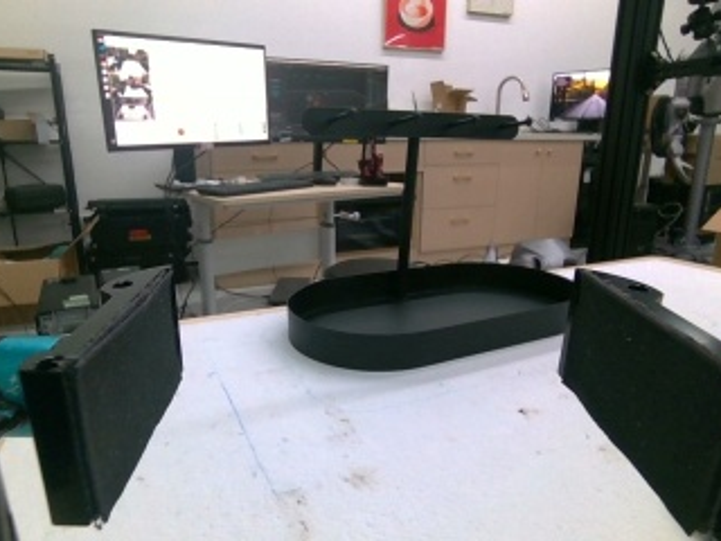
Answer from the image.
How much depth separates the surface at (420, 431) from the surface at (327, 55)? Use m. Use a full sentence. From the viewpoint, the surface at (327, 55) is farther than the surface at (420, 431) by approximately 2.83 m.
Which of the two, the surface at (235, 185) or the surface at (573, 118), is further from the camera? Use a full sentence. Comparing the surface at (235, 185) with the surface at (573, 118), the object at greater depth is the surface at (573, 118).
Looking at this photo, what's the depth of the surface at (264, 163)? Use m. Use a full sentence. The range from the camera to the surface at (264, 163) is 2.59 m.
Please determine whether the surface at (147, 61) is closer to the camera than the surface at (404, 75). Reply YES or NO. YES
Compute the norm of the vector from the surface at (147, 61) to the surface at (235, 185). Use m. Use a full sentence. From the surface at (147, 61) to the surface at (235, 185) it is 0.48 m.
